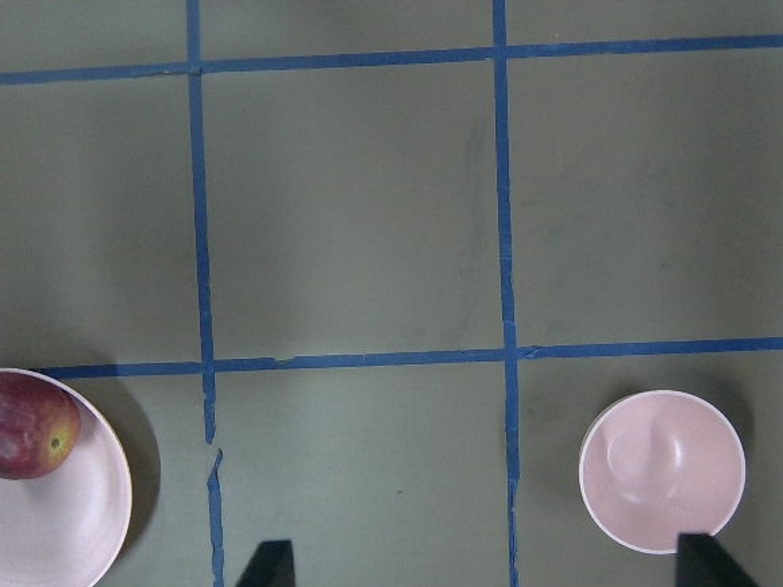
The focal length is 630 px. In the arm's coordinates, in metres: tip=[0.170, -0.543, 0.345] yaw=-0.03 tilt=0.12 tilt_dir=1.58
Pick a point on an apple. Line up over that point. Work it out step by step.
Apple: pixel (41, 418)
Where the gripper would land: (456, 404)
Gap right in the image: about -0.297 m
Gap up in the image: about 0.003 m
Image right, in the arm's axes = (cos(yaw), sin(yaw)) = (cos(-0.03), sin(-0.03)) = (1.000, -0.030)
Image up, in the arm's axes = (-sin(yaw), cos(yaw)) = (0.030, 1.000)
Move = gap right * image right + gap up * image up = -0.297 * (1.000, -0.030) + 0.003 * (0.030, 1.000) = (-0.297, 0.012) m
Goal = tip + move = (0.170, -0.543) + (-0.297, 0.012) = (-0.127, -0.531) m
Distance to move = sqrt((-0.297)^2 + 0.012^2) = 0.297 m
Lined up before moving (within 0.02 m)? 0.297 >= 0.02, so no
